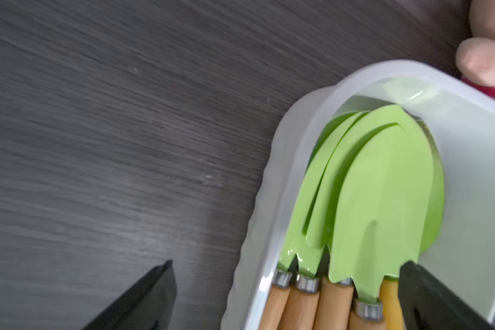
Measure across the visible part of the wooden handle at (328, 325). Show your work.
True span: about 2.0 cm
Edges: (314, 322), (346, 329)
Span in the image = sqrt((346 - 314)^2 + (329 - 322)^2) = 33 px
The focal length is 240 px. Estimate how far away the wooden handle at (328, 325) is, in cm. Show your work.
Distance from the camera = focal length * true span / span in the image = 240 * 2.0 / 33 = 14.5 cm
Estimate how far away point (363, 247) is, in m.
0.147
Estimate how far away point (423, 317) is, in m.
0.085
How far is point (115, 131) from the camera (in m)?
0.121
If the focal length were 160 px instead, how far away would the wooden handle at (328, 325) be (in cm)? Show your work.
Distance from the camera = focal length * true span / span in the image = 160 * 2.0 / 33 = 9.7 cm
